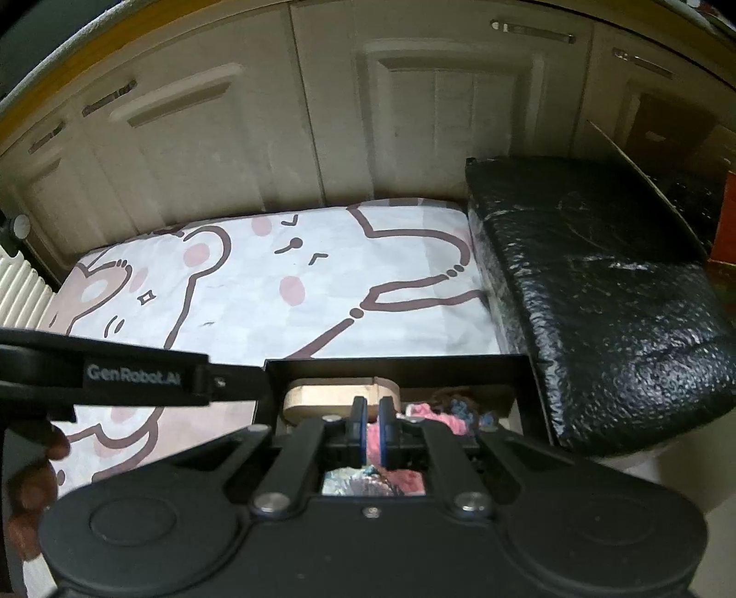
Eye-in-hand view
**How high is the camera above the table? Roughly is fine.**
27cm

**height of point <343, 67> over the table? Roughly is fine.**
20cm

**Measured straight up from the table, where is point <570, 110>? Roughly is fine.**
16cm

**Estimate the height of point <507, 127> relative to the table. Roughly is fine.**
12cm

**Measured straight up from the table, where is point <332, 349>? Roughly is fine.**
0cm

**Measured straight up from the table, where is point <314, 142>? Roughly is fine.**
10cm

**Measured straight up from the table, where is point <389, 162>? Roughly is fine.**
6cm

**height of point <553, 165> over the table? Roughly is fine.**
9cm

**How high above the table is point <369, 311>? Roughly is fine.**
0cm

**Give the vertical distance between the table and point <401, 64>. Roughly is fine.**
20cm

